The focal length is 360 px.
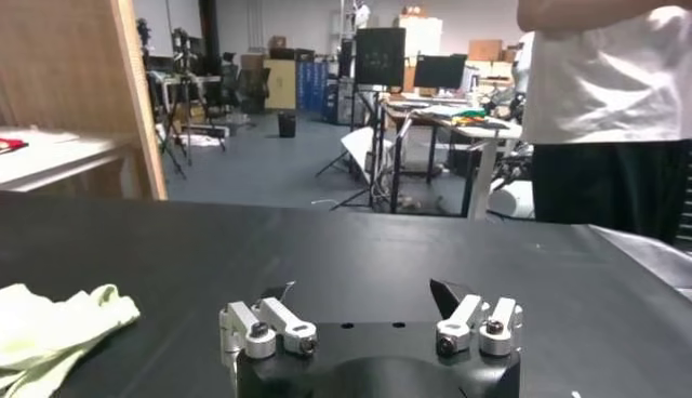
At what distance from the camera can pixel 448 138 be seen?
4215mm

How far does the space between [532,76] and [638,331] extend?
63.4 centimetres

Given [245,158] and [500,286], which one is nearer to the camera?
[500,286]

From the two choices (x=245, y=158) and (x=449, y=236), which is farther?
(x=245, y=158)

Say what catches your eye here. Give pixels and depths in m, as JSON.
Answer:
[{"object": "shirt", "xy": [54, 323], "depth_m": 0.321}]

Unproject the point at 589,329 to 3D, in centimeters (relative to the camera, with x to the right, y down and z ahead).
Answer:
(24.5, 12.6, 35.8)

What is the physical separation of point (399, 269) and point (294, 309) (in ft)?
0.482

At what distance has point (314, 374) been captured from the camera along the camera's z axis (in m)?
0.135

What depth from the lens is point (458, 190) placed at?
10.592 ft

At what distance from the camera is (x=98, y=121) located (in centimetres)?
138.7

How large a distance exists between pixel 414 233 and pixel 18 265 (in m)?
0.519

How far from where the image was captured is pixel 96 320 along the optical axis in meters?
0.331

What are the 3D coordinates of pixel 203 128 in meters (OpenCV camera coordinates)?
(-1.988, -1.058, 4.879)

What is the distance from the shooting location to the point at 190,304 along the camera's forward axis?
37.6 cm

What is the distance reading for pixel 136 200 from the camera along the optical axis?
0.631 metres

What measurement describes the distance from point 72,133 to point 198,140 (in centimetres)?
366.9

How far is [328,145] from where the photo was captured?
15.696 feet

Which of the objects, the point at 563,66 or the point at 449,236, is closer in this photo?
the point at 449,236
